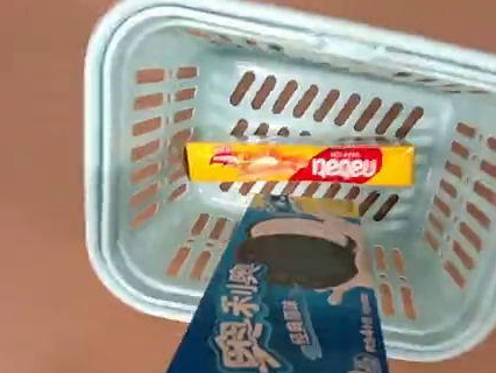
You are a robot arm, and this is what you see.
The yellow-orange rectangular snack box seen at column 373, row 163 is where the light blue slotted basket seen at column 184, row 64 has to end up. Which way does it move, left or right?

right

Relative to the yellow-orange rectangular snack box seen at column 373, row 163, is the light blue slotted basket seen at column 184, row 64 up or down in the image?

up

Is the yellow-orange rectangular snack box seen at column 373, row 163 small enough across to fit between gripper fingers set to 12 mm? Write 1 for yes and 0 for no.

0

